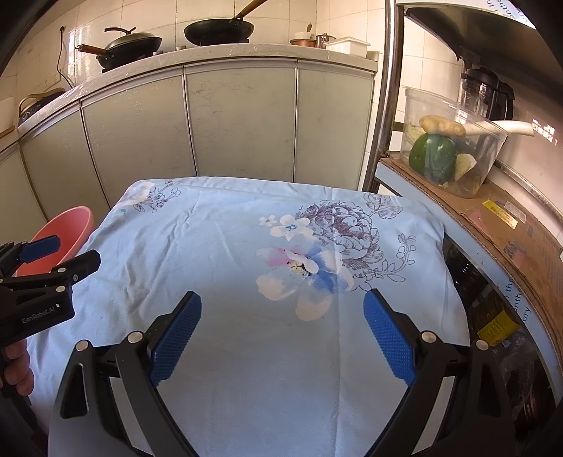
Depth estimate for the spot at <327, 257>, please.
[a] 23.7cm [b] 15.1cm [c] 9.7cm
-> [a] 23.7cm
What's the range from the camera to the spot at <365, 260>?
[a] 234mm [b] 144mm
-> [a] 234mm
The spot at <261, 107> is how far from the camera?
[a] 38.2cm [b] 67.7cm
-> [b] 67.7cm
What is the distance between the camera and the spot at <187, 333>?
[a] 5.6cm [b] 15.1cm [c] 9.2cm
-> [c] 9.2cm
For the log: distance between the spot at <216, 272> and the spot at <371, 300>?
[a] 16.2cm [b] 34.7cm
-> [a] 16.2cm
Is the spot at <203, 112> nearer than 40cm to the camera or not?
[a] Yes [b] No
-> [b] No
